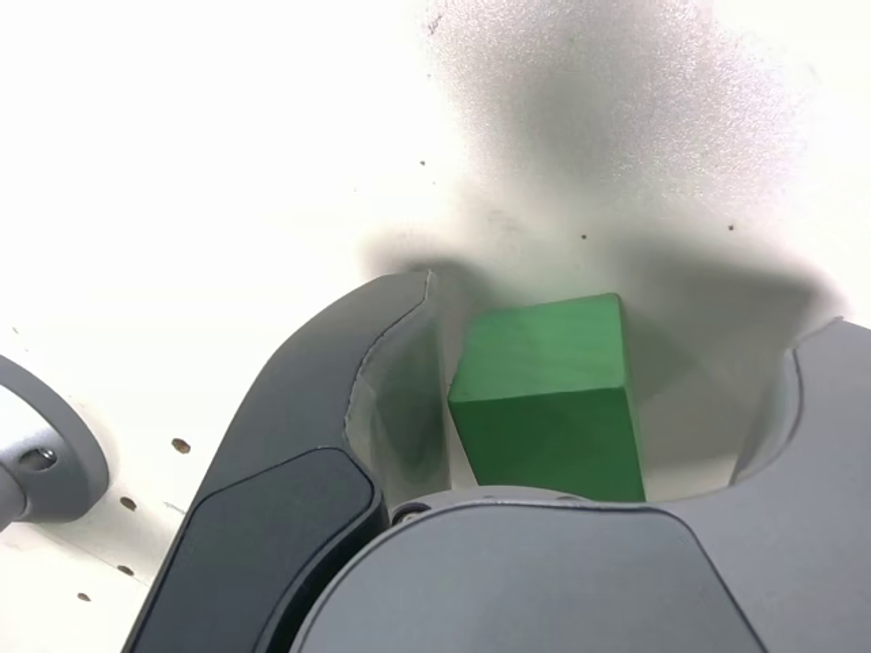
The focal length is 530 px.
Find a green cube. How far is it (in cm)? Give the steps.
Location: (545, 403)
Opposite edges: (453, 418), (630, 396)
Span in pixels = √((630 - 453)² + (418 - 396)²) = 178 px
Physical span ≈ 3.9 cm
Distance = focal length × physical span / span in pixels = 530 × 3.9 / 178 = 11.6 cm
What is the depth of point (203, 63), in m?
0.133
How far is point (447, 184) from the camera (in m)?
0.135
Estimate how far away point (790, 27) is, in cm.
10.2
